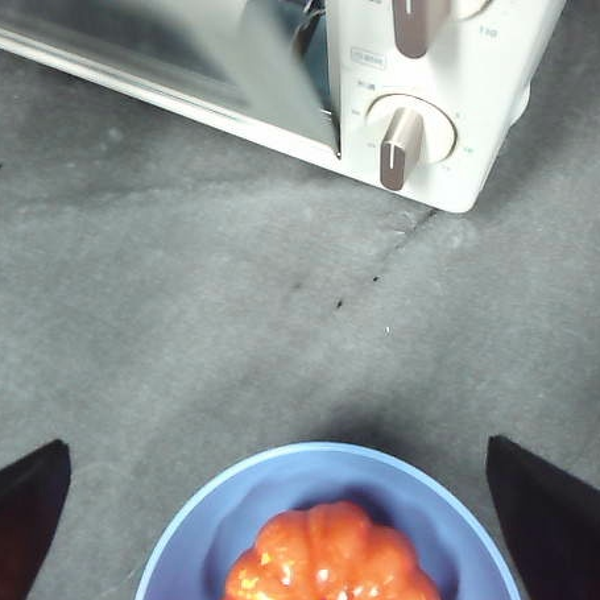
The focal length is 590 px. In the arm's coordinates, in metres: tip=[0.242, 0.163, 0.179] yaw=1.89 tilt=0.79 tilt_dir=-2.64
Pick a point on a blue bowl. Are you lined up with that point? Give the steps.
Blue bowl: at (216, 526)
Going straight down, the gripper lands at: (327, 507)
Error right in the image: about -0.045 m
Error up in the image: about -0.005 m
Image right, in the arm's axes = (cos(yaw), sin(yaw)) = (cos(1.89), sin(1.89)) = (-0.314, 0.949)
Image up, in the arm's axes = (-sin(yaw), cos(yaw)) = (-0.949, -0.314)
Move = error right * image right + error up * image up = -0.045 * (-0.314, 0.949) + (-0.005) * (-0.949, -0.314) = (0.019, -0.041) m
New position = tip + move = (0.242, 0.163) + (0.019, -0.041) = (0.261, 0.122) m
Distance to move = sqrt(0.019^2 + (-0.041)^2) = 0.045 m
Lined up (within 0.02 m)? 0.045 >= 0.02, so no
